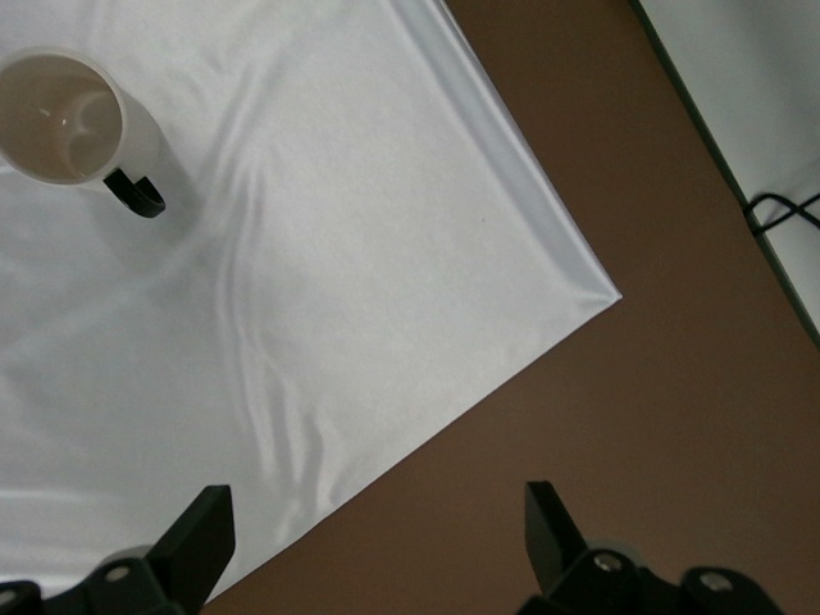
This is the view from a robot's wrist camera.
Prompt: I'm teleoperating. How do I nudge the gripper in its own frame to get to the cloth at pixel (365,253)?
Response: 32mm left, 77mm up and 325mm forward

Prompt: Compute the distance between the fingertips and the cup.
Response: 427mm

